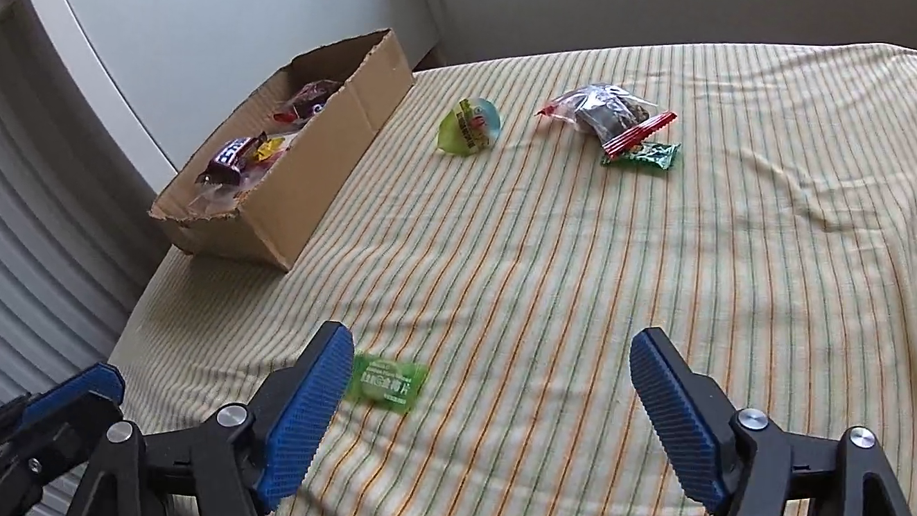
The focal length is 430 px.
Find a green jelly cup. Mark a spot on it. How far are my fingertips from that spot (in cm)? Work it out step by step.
Where the fingertips would meet: at (491, 335), depth ≈ 12.9 cm
Green jelly cup: at (470, 126), depth ≈ 30.2 cm
Forward = object depth − fingertip depth = 30.2 − 12.9 = 17.3 cm
Right of the fingertips ≈ -1.3 cm
Down from the fingertips ≈ -10.1 cm
Total distance = √(forward² + right² + down²) = √(17.3² + (-1.3)² + (-10.1)²) = 20.1 cm
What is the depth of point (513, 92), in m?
0.35
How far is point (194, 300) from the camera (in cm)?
28.9
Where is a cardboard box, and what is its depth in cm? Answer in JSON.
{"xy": [320, 175], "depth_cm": 30.2}
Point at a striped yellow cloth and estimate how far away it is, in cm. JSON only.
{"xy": [625, 299], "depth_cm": 18.7}
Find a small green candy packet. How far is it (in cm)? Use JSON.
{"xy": [387, 381], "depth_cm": 18.8}
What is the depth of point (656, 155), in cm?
24.1
